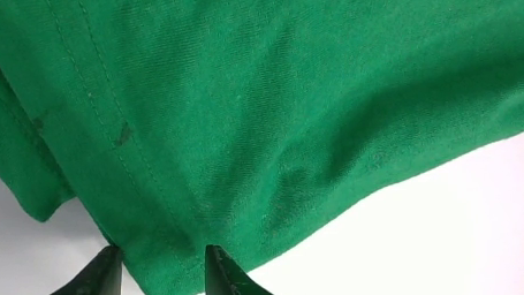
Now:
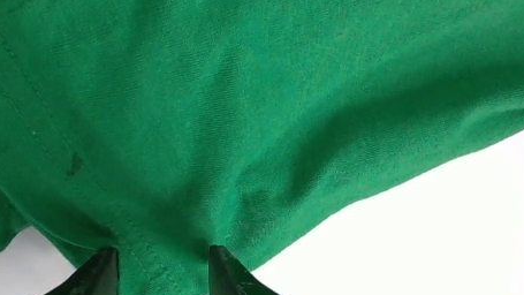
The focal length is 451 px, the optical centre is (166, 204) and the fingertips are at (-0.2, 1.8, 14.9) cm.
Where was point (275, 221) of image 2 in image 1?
[312, 201]
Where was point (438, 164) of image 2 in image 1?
[472, 148]
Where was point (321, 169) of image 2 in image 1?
[360, 150]
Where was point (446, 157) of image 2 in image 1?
[480, 141]
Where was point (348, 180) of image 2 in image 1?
[385, 161]
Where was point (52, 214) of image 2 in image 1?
[96, 186]
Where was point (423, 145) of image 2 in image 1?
[460, 128]
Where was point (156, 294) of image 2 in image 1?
[185, 275]
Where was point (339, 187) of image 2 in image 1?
[375, 168]
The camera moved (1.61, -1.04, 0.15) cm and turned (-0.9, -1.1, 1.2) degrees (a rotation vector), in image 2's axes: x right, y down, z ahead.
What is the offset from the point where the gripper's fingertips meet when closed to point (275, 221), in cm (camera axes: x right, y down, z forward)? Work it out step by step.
Match in image 1: (312, 201)
Lens distortion: small
Corrected for the turn = (312, 201) rotated by (0.9, 1.1, -1.2) degrees = (321, 191)
Parallax in x = 321 - 275 = 46 px
Pixels from centre = 321 - 166 = 155 px
Depth = (focal length · move right - pixels from centre · move ahead) / parallax = (451 · 1.61 - 155 · 0.15) / 46 = (726.11 - 23.25) / 46 = 702.86 / 46 = 15.3 cm
Right of the camera = (x - centre x) · depth / focal length = (275 - 166) · 15.3 / 451 = 3.7 cm
Down from the camera = (y - centre y) · depth / focal length = (221 - 204) · 15.3 / 451 = 0.6 cm
Offset = (right, down, depth) - fingertips = (3.7, 0.6, 15.3) - (-0.2, 1.8, 14.9) = (3.9, -1.2, 0.4) cm
Would closing now pinch that exact spot? maybe
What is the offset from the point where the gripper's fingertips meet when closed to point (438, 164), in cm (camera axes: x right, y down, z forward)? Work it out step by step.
Match in image 1: (472, 148)
Lens distortion: small
Corrected for the turn = (472, 148) rotated by (0.9, 1.1, -1.2) degrees = (484, 133)
Parallax in x = 484 - 438 = 46 px
Pixels from centre = 484 - 166 = 318 px
Depth = (focal length · move right - pixels from centre · move ahead) / parallax = (451 · 1.61 - 318 · 0.15) / 46 = (726.11 - 47.7) / 46 = 678.41 / 46 = 14.7 cm
Right of the camera = (x - centre x) · depth / focal length = (438 - 166) · 14.7 / 451 = 8.9 cm
Down from the camera = (y - centre y) · depth / focal length = (164 - 204) · 14.7 / 451 = -1.3 cm
Offset = (right, down, depth) - fingertips = (8.9, -1.3, 14.7) - (-0.2, 1.8, 14.9) = (9.1, -3.1, -0.2) cm
Would closing now pinch that exact spot? no
